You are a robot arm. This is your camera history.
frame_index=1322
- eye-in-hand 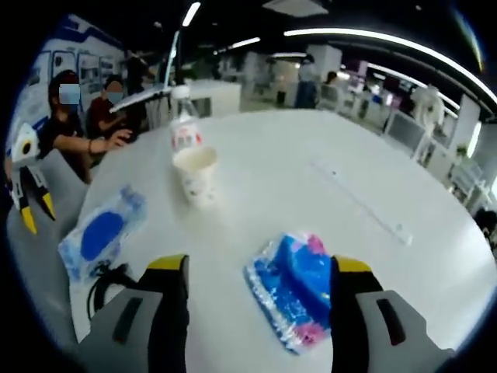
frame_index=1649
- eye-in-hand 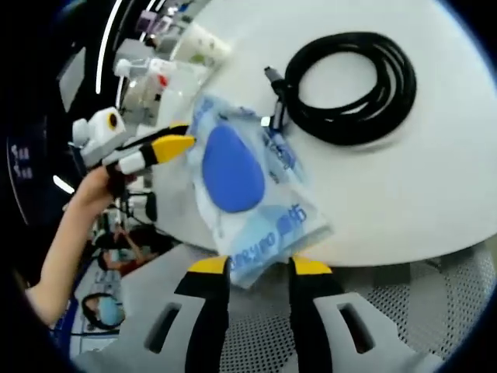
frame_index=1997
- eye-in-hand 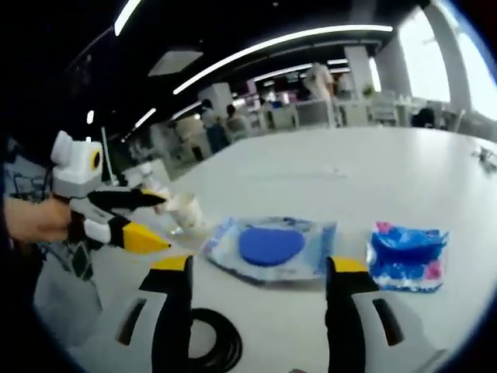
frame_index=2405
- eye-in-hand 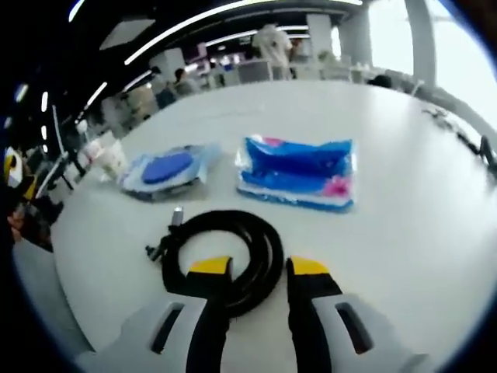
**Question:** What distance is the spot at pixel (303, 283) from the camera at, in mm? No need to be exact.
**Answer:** 75 mm

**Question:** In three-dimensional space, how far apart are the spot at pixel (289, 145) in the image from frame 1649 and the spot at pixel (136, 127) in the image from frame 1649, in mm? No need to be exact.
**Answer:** 5116 mm

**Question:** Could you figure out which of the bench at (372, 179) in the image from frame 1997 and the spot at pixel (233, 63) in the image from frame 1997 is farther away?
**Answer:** the spot at pixel (233, 63) in the image from frame 1997

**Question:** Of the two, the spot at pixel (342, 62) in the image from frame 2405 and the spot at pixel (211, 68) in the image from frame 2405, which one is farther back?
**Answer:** the spot at pixel (211, 68) in the image from frame 2405

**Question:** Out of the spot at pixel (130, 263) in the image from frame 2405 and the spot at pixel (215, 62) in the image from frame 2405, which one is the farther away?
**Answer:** the spot at pixel (215, 62) in the image from frame 2405

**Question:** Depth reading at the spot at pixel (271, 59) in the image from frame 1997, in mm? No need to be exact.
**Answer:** 3818 mm

